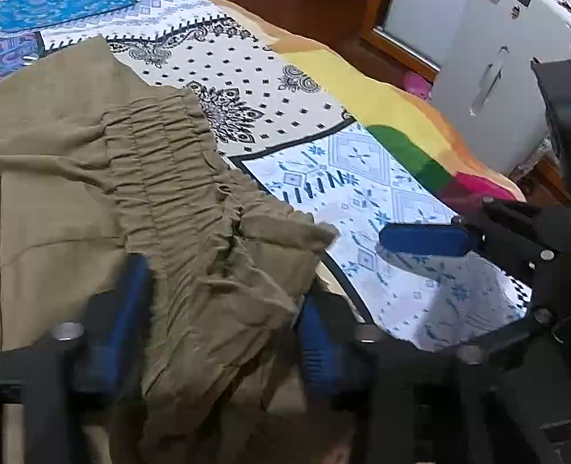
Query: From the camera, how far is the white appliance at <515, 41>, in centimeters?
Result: 64.5 centimeters
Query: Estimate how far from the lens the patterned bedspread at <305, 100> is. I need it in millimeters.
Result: 312 millimeters
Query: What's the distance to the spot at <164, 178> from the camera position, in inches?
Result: 5.7 inches
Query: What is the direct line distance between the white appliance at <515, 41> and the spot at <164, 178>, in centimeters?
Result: 89.4 centimeters
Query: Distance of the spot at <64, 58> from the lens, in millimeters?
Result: 230 millimeters
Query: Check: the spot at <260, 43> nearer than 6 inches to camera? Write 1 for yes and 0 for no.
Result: 0
